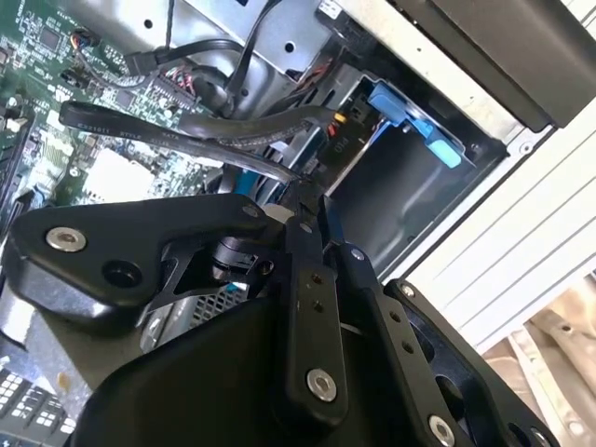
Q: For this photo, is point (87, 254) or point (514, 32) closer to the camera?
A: Between point (87, 254) and point (514, 32), the one closer to the camera is point (87, 254).
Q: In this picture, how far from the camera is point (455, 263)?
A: The depth at point (455, 263) is 377 millimeters.
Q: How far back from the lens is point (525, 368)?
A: The range from the camera to point (525, 368) is 589 millimeters.
